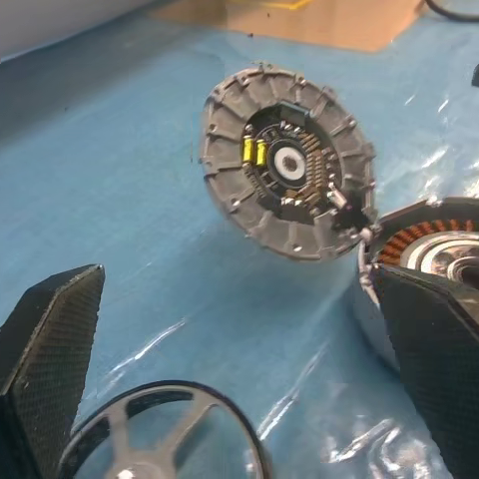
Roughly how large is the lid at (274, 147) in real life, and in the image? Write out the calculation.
Actual size ~ 8.9 cm
Edge pixels: (223, 82), (352, 247)
Size in the image = sqrt((352 - 223)**2 + (247 - 82)**2) = 209 px
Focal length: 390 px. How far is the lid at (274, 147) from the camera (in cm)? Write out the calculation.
Distance = focal length * actual size / size in the image = 390 * 8.9 / 209 = 16.6 cm
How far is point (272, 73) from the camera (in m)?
0.177
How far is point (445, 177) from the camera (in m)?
0.241
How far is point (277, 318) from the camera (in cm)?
18.6
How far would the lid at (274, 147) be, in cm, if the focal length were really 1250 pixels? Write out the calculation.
Distance = focal length * actual size / size in the image = 1250 * 8.9 / 209 = 53.2 cm
